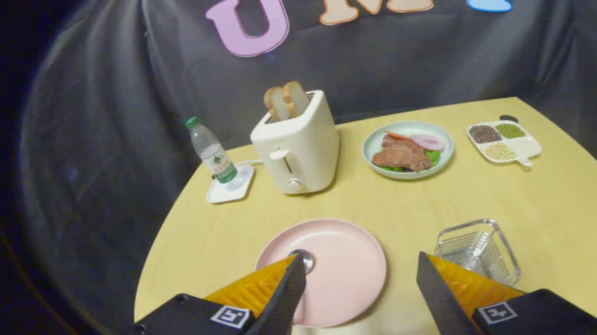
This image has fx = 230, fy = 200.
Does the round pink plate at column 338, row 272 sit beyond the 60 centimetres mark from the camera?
No.
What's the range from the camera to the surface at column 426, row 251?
29.0 centimetres.
